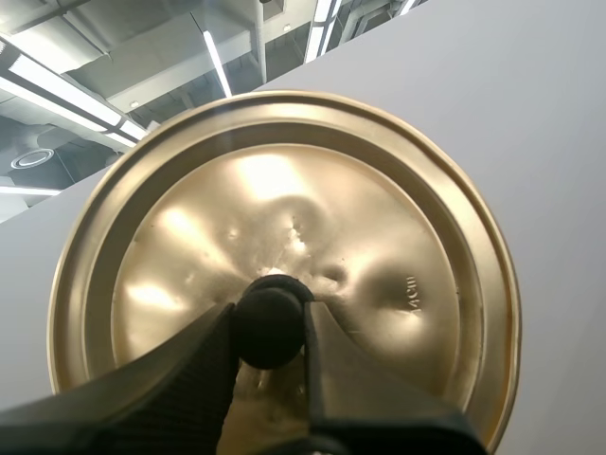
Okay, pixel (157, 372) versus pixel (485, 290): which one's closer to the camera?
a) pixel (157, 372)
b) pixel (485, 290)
a
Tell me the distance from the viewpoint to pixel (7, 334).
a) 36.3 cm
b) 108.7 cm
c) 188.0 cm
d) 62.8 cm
a
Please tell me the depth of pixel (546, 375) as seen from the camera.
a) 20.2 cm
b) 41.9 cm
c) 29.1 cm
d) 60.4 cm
b
